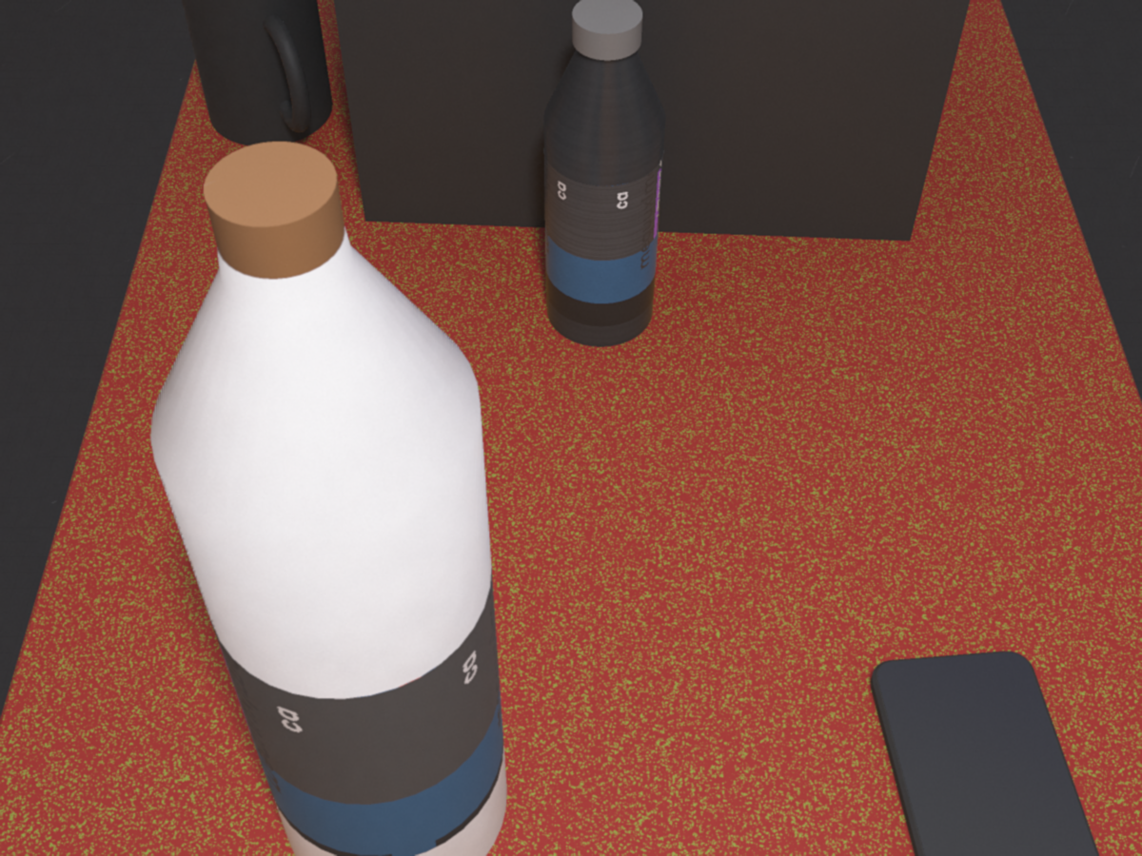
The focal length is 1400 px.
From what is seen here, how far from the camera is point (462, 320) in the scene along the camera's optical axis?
72.8 cm

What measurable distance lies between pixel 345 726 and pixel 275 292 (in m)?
0.155

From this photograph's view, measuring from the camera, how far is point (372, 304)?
0.343 meters

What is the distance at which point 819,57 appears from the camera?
0.683 m

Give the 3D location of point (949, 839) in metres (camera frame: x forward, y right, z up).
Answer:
(0.537, 0.145, -0.157)

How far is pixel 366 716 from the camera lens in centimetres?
41.9

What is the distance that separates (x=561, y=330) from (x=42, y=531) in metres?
0.873

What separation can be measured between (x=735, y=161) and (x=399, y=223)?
0.616 feet

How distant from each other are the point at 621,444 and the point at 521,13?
0.212 metres

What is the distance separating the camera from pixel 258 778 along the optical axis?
1.841 feet

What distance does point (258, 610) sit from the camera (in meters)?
0.379

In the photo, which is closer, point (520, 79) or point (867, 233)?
point (520, 79)

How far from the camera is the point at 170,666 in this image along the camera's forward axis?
23.40 inches

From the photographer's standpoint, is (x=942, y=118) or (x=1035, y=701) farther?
(x=942, y=118)

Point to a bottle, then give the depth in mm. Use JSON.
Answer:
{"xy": [338, 523], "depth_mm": 350}

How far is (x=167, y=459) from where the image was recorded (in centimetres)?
36.1

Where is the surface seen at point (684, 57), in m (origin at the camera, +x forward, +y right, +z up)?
(0.687, 0.056, 0.181)
